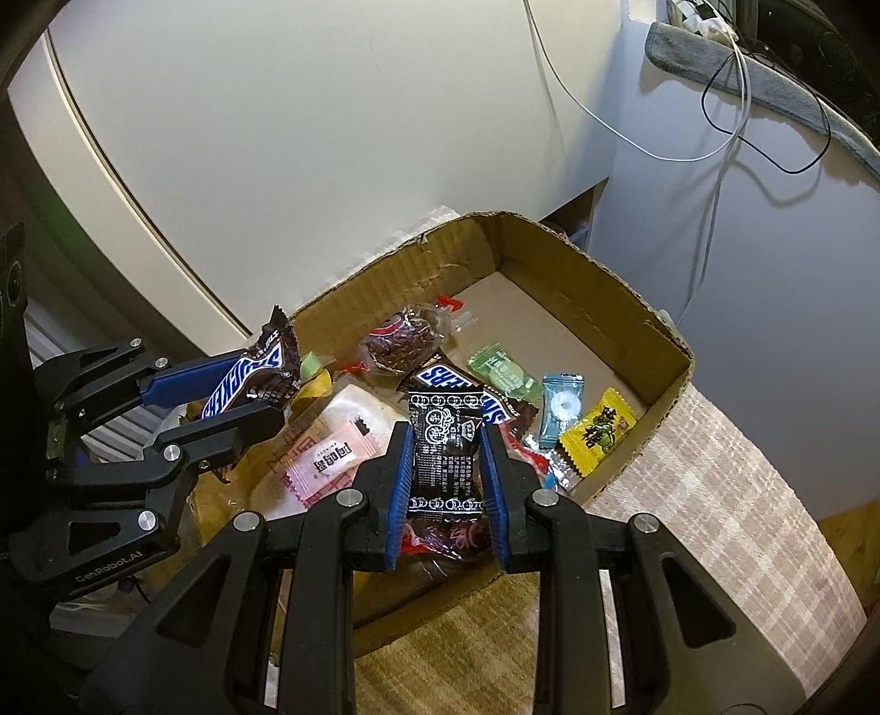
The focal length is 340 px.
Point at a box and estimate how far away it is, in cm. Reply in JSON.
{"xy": [605, 274], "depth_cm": 16.7}
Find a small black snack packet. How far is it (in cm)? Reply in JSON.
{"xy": [444, 456], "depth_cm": 11.8}
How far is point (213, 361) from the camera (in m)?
0.12
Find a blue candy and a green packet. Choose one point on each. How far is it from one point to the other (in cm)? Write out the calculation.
Blue candy: pixel (560, 407), depth ≈ 18.4 cm
Green packet: pixel (504, 374), depth ≈ 20.0 cm
Gap in the image plane ≈ 3.6 cm
Depth gap = 20.0 - 18.4 = 1.6 cm
Distance = √(gap in the image plane² + depth gap²) = √(3.6² + 1.6²) = 3.9 cm
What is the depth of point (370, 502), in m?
0.08
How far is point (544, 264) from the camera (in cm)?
21.2
